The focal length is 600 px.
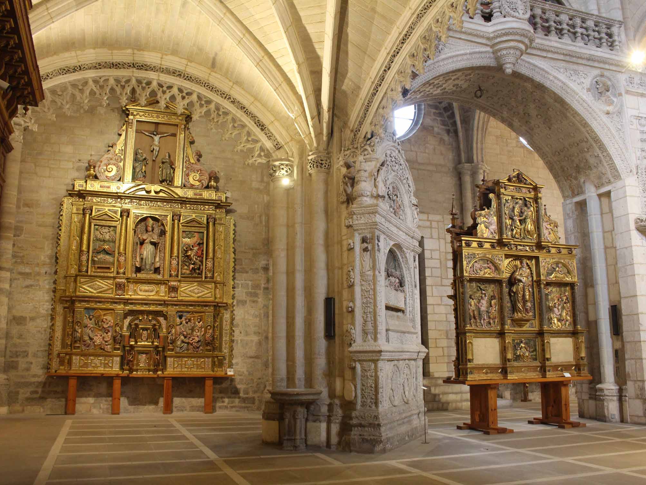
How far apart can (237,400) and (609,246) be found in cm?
811

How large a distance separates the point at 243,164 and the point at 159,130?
6.21 feet

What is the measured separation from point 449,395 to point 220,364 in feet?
18.1

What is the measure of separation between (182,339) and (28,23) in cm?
846

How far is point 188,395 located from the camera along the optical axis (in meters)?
11.9

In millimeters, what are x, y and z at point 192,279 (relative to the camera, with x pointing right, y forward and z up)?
(-2650, 12149, -747)

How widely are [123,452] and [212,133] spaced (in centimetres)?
761

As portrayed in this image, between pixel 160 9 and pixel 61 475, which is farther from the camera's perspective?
pixel 160 9

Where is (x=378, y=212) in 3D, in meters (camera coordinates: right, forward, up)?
(0.80, 8.57, 0.44)

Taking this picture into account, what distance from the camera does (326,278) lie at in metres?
9.07

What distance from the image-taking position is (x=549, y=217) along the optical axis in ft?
37.4

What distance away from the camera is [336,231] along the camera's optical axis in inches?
359

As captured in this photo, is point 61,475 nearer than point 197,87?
Yes

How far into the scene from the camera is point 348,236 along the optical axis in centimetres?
878

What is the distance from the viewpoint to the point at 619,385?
11.3 m

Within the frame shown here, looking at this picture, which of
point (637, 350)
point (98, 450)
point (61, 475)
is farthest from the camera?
point (637, 350)

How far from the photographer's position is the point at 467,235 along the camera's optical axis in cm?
1078

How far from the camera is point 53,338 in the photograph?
11187 millimetres

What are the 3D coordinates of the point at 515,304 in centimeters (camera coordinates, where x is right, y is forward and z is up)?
(350, 1078, -112)

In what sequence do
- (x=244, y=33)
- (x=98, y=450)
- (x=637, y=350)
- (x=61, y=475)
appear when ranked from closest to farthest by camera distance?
1. (x=61, y=475)
2. (x=98, y=450)
3. (x=244, y=33)
4. (x=637, y=350)

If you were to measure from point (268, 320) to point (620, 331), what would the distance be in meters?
6.97

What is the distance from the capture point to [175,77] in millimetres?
11275

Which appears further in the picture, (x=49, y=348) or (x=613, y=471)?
(x=49, y=348)
